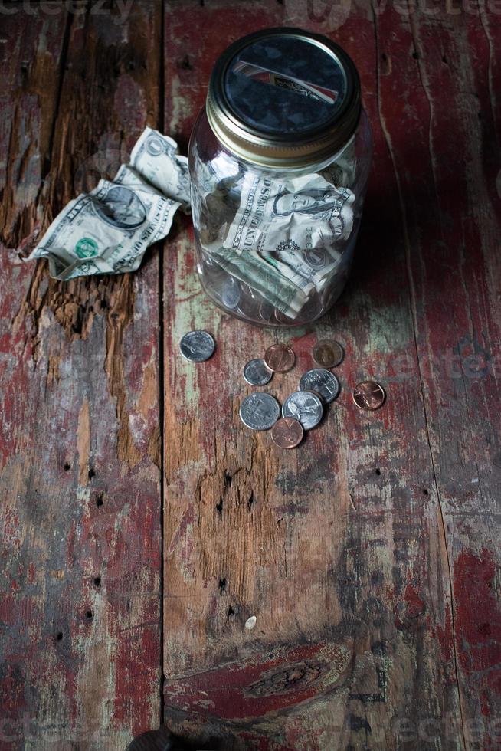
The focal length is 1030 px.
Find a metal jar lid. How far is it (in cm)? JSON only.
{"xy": [283, 99], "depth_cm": 50.5}
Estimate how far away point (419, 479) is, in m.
0.588
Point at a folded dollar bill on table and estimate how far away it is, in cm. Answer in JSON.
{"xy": [119, 214], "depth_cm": 64.2}
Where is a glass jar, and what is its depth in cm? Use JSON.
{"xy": [278, 178], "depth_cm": 52.4}
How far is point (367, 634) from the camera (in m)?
0.561
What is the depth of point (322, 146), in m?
0.500
